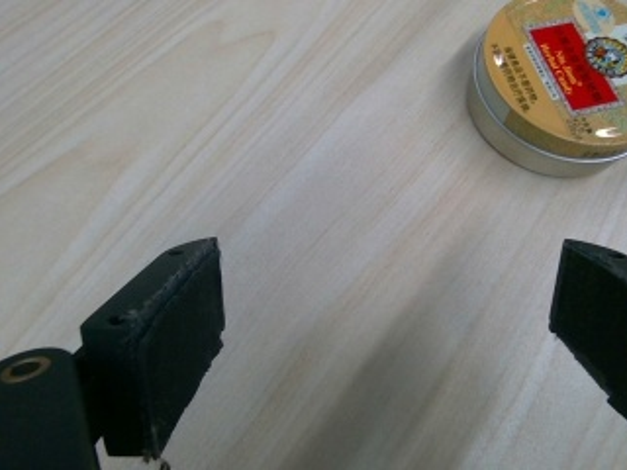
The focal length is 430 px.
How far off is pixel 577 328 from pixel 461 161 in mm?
88

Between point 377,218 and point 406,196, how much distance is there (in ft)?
0.046

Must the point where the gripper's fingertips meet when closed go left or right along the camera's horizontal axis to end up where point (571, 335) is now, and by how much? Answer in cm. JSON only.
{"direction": "right", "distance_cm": 3.5}

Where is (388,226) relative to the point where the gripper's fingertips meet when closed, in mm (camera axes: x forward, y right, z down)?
(37, 7, -11)

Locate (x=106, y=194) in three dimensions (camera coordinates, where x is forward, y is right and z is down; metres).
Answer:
(0.159, -0.074, -0.014)

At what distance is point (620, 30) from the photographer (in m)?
0.146

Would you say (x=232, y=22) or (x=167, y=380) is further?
(x=232, y=22)

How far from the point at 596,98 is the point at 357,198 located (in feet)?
0.292

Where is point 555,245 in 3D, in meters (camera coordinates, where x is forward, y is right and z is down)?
(0.144, 0.086, 0.004)

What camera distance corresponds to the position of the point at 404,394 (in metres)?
0.131

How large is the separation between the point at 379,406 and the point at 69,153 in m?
0.143

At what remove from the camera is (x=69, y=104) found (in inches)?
6.82

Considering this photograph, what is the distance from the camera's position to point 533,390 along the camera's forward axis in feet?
0.422

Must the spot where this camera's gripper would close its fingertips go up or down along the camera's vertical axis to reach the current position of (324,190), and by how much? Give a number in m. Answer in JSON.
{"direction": "up", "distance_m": 0.024}

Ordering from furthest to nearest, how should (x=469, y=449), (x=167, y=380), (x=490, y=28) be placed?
(x=490, y=28), (x=469, y=449), (x=167, y=380)

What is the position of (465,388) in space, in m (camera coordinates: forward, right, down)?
(0.130, 0.048, 0.049)

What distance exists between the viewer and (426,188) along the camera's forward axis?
154 millimetres

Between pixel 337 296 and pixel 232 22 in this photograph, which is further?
pixel 232 22

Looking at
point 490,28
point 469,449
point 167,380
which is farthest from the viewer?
point 490,28

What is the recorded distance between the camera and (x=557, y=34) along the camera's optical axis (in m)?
0.147

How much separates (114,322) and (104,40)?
0.528 feet

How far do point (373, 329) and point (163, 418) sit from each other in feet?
0.262

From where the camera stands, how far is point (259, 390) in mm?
134

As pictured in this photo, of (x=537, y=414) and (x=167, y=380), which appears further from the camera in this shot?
(x=537, y=414)

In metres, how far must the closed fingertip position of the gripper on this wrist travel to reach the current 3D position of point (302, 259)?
0.042

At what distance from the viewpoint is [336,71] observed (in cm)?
17.4

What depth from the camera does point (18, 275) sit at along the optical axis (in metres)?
0.150
